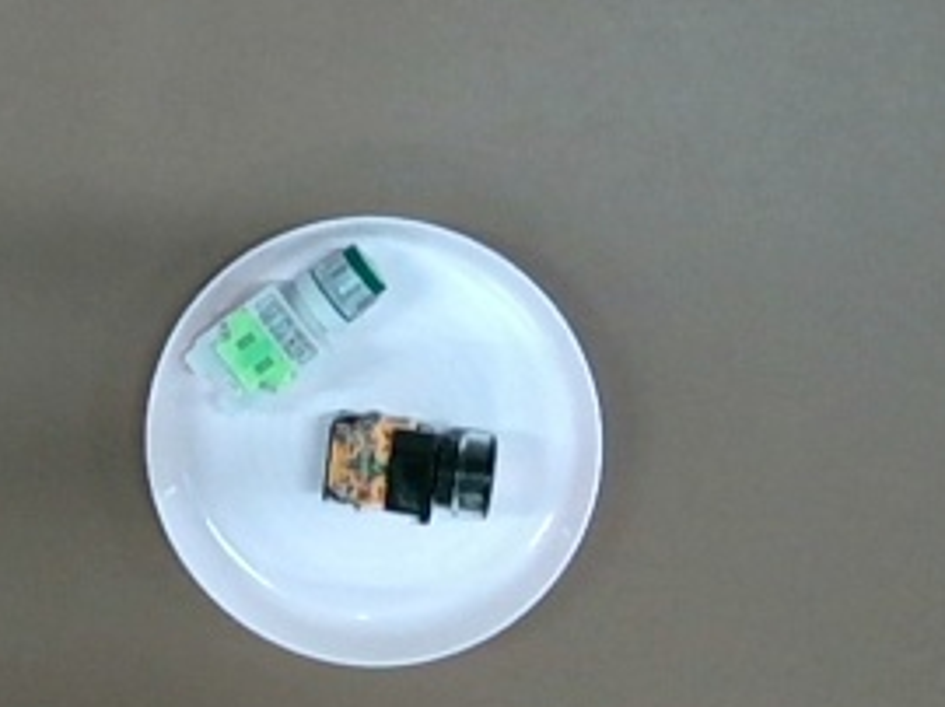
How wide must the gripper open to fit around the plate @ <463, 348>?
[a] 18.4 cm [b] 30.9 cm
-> a
